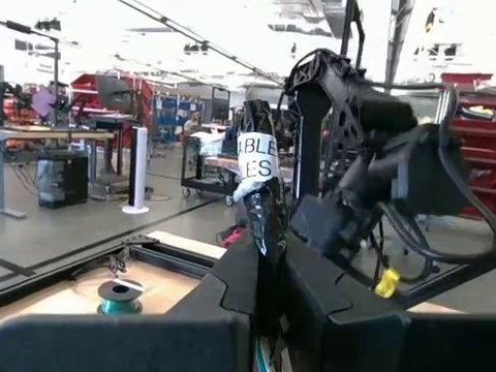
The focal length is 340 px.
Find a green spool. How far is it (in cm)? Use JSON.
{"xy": [119, 292], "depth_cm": 52.3}
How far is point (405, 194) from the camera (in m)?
0.276
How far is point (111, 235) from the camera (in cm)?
277.4
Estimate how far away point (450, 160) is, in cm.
28.2
